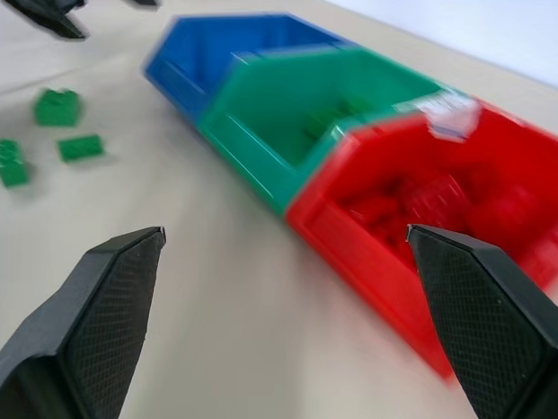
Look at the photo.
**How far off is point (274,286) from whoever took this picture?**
roughly 210 mm

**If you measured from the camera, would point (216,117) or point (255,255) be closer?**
point (255,255)

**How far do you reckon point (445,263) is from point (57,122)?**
roughly 331 mm

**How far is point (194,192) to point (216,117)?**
roughly 60 mm

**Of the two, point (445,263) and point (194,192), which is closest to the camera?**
point (445,263)

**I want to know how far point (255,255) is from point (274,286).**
roughly 26 mm

